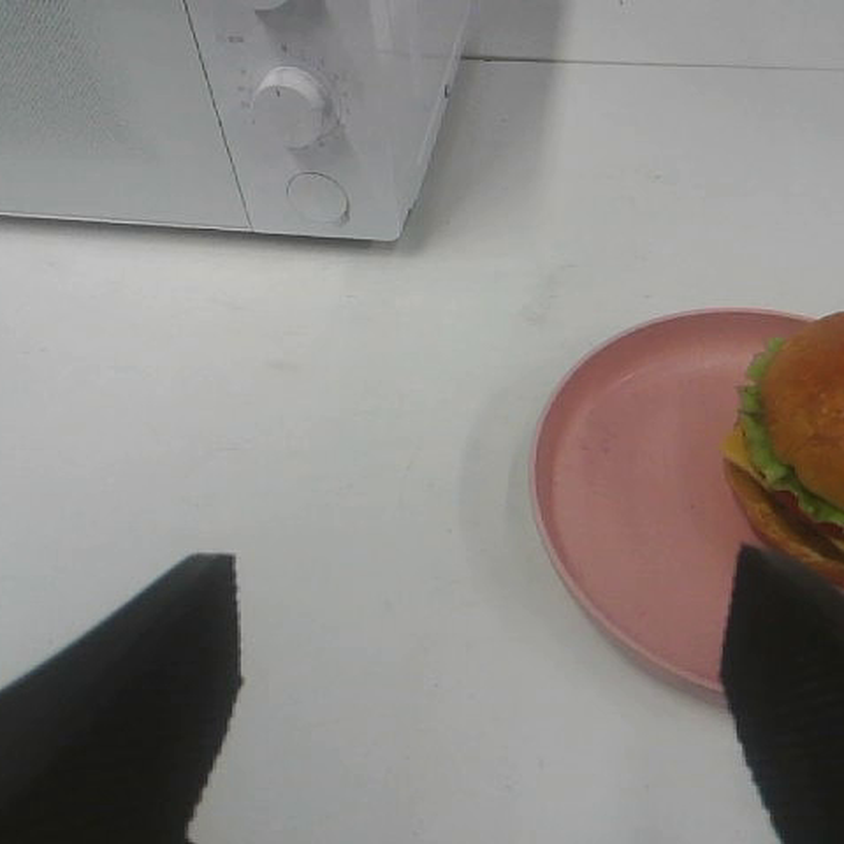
> Does a leftward nudge carry the white microwave at (247,115) away from the centre or toward the centre of the image?
away from the centre
> Should a hand pushing the round button at (317,194) toward the gripper rest on its right side, camera's view?
no
